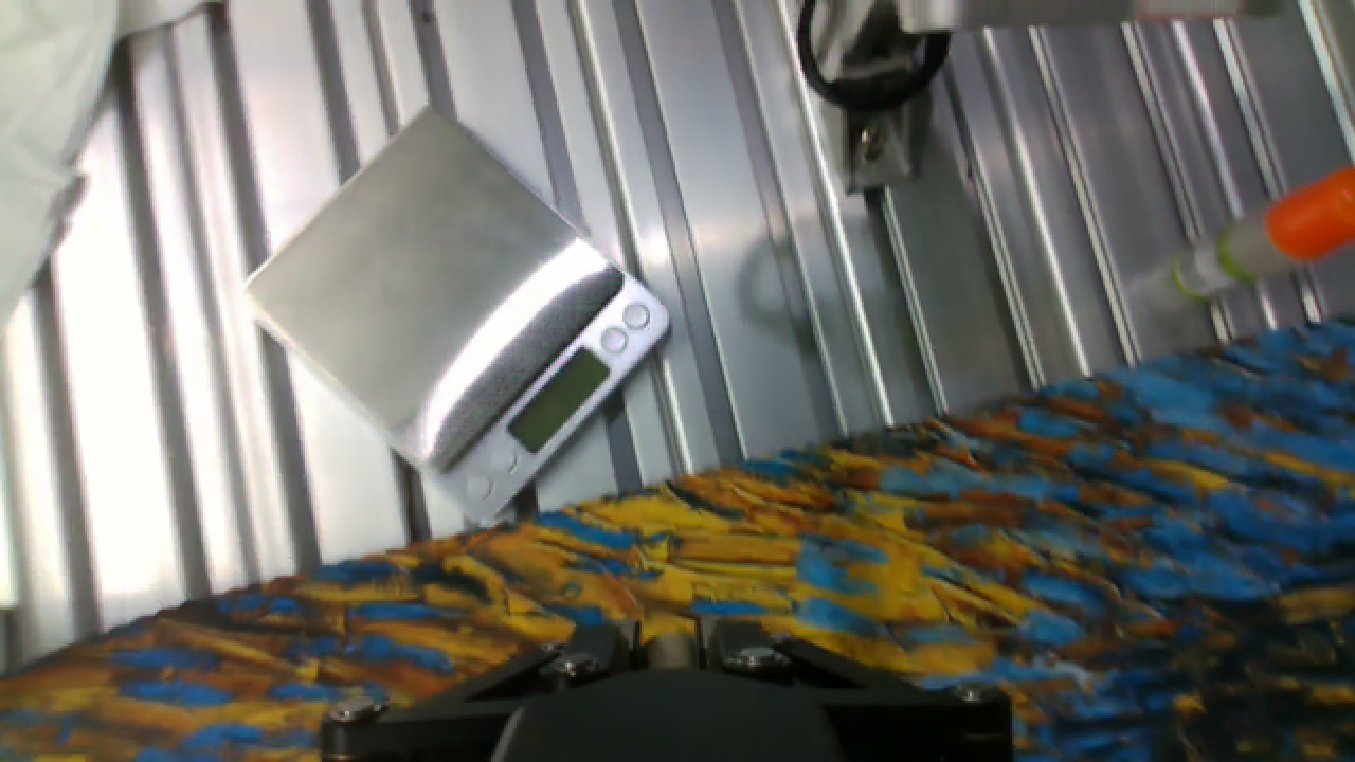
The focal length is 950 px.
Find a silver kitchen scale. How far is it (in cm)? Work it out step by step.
Location: (439, 293)
Edges: (336, 196), (578, 424)
Size in the image = sqrt((578 - 336)**2 + (424 - 196)**2) = 332 px
Physical size ~ 12.1 cm
Depth = focal length * physical size / size in the image = 950 * 12.1 / 332 = 34.6 cm
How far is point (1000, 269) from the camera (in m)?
0.375
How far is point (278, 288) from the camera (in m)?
0.343
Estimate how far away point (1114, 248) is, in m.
0.379
